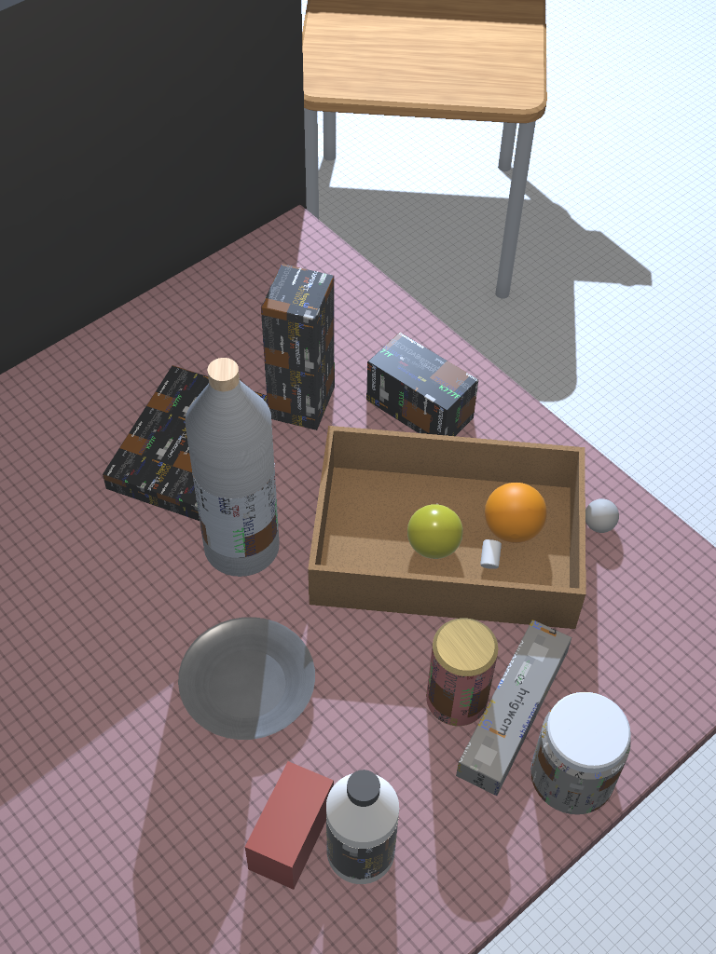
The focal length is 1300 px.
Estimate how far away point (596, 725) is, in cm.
126.2
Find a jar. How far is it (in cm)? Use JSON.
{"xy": [581, 753], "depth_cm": 124.5}
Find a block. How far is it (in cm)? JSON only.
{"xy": [289, 825], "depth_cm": 125.3}
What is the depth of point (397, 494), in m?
1.559
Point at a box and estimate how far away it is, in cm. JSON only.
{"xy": [299, 345], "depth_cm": 149.8}
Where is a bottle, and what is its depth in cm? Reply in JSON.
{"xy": [233, 472], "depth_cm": 133.0}
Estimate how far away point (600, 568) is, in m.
1.504
